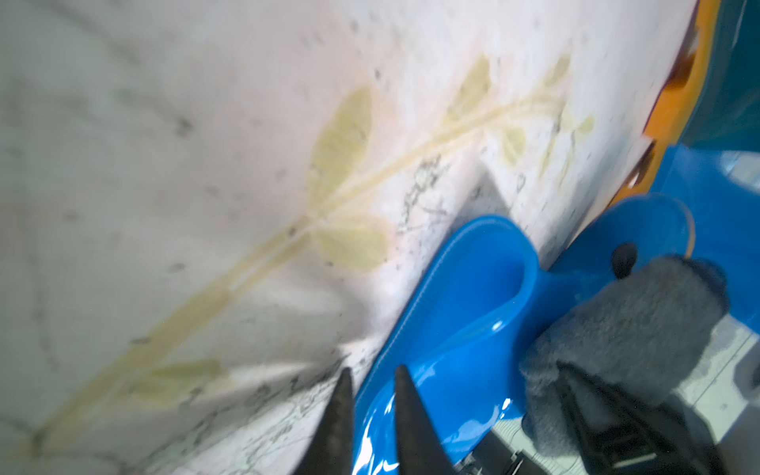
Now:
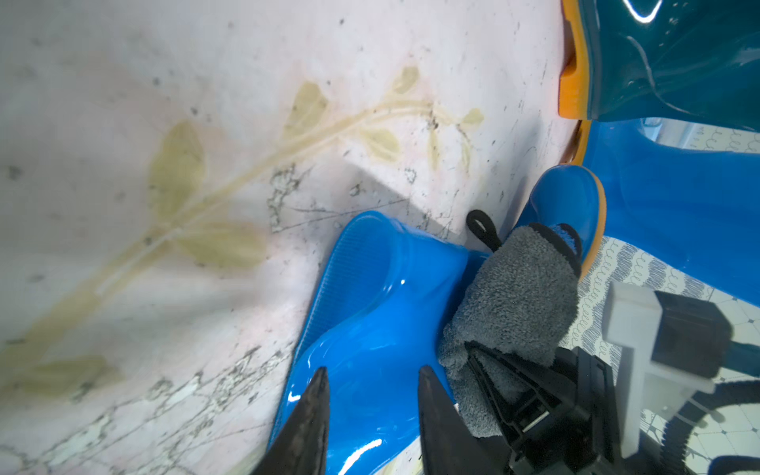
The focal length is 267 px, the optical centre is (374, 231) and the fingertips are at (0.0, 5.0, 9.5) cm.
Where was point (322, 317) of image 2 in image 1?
[411, 328]
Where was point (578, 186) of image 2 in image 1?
[668, 219]
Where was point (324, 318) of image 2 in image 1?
[412, 329]
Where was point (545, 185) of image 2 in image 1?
[627, 212]
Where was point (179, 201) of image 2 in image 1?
[332, 186]
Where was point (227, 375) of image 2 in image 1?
[316, 382]
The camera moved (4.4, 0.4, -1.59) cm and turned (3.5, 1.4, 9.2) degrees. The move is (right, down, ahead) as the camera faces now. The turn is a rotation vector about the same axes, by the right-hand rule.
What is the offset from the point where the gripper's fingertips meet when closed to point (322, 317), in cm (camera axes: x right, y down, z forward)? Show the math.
Match in image 1: (411, 328)
Lens distortion: small
With the camera's turn undone = (411, 328) rotated by (-3.5, -1.4, -9.2) degrees = (422, 340)
Parallax in x = 422 - 322 = 100 px
Pixels from centre = 422 - 374 = 48 px
Depth = (focal length × move right - pixels from centre × move ahead) / parallax = (267 × 4.4 - 48 × (-1.59)) / 100 = (1174.8 - (-76.32)) / 100 = 1251.12 / 100 = 12.5 cm
Right of the camera ≈ -2.4 cm
Down from the camera ≈ 3.8 cm
From the fingertips = (right, down, depth) - fingertips = (-2.4, 3.8, 12.5) - (0.0, 5.0, 9.5) = (-2.4, -1.2, 3.0) cm
Would closing now pinch that exact spot? no
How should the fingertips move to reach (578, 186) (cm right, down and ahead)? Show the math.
Match in image 1: (668, 219)
Lens distortion: small
With the camera's turn undone = (668, 219) rotated by (-3.5, -1.4, -9.2) degrees = (648, 190)
Parallax in x = 648 - 578 = 70 px
Pixels from centre = 648 - 374 = 274 px
Depth = (focal length × move right - pixels from centre × move ahead) / parallax = (267 × 4.4 - 274 × (-1.59)) / 70 = (1174.8 - (-435.66)) / 70 = 1610.46 / 70 = 23.0 cm
Right of the camera ≈ 17.7 cm
Down from the camera ≈ -3.6 cm
From the fingertips = (right, down, depth) - fingertips = (17.7, -3.6, 23.0) - (0.0, 5.0, 9.5) = (17.7, -8.6, 13.5) cm
Would closing now pinch that exact spot? no
